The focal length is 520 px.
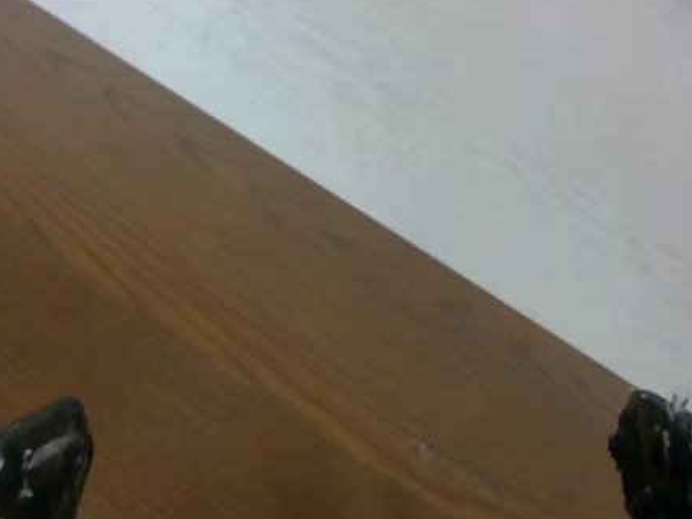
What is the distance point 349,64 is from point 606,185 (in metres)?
0.312

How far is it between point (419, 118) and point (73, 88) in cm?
37.6

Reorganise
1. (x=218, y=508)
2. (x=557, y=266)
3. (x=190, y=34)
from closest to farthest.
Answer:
(x=218, y=508)
(x=557, y=266)
(x=190, y=34)

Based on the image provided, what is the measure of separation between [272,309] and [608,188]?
0.381m

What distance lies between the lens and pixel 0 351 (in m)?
0.272

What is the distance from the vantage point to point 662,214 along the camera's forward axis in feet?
1.759

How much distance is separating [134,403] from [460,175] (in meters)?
0.431

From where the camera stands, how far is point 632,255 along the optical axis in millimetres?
560

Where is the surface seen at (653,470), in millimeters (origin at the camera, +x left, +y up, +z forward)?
(-48, -33, 80)

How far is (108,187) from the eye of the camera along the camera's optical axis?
0.435 meters

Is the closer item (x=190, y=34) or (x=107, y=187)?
(x=107, y=187)

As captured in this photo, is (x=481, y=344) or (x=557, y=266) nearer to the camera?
(x=481, y=344)

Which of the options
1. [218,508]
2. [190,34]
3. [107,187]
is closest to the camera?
[218,508]

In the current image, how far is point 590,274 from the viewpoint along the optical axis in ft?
1.905

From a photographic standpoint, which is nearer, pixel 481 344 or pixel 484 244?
pixel 481 344

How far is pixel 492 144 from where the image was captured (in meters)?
0.568

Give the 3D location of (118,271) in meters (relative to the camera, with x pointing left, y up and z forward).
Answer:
(0.159, -0.008, 0.360)

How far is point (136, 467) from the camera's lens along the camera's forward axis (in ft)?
0.839

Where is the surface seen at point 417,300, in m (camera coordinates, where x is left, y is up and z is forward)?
(-0.073, -0.041, 0.526)

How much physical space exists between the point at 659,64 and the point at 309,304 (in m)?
0.408

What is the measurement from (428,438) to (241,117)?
1.516ft

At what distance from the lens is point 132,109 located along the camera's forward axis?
57.6cm

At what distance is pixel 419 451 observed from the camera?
13.95 inches
